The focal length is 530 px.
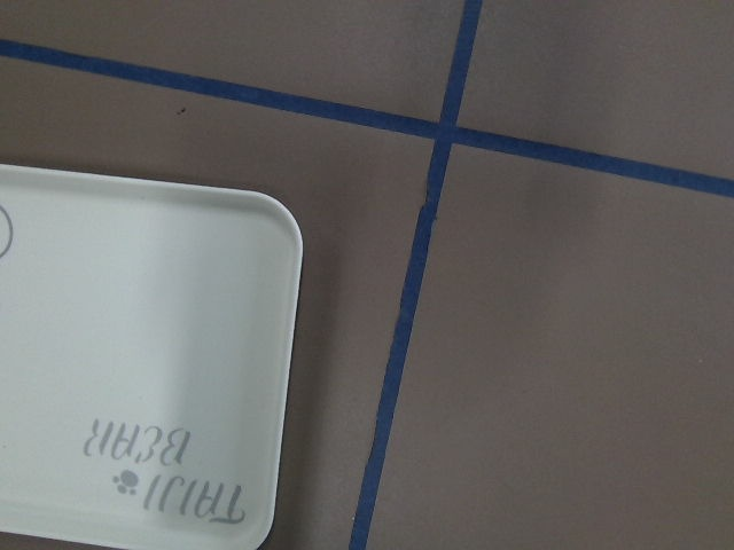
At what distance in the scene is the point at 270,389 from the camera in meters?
0.33

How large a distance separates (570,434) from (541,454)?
21 mm

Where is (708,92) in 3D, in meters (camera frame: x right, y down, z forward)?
(0.201, -0.107, 0.312)

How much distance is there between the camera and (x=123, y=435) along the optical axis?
12.95 inches

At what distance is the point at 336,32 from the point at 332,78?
1.08 inches

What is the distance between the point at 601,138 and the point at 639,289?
3.67 inches

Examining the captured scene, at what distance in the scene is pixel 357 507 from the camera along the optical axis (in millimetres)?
327

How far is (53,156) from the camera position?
0.33 m

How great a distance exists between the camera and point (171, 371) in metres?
0.33

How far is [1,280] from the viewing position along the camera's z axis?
0.33 metres

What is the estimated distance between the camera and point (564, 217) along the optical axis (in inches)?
12.48

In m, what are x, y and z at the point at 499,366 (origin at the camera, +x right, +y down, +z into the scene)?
(0.079, 0.056, 0.321)

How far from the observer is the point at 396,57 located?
318mm

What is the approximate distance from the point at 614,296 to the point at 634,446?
0.303 ft

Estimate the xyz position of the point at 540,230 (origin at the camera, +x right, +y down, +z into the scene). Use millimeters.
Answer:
(103, -25, 318)

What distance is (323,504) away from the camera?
0.33 meters

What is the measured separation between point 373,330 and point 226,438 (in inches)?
4.43

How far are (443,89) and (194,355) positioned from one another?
0.22 m
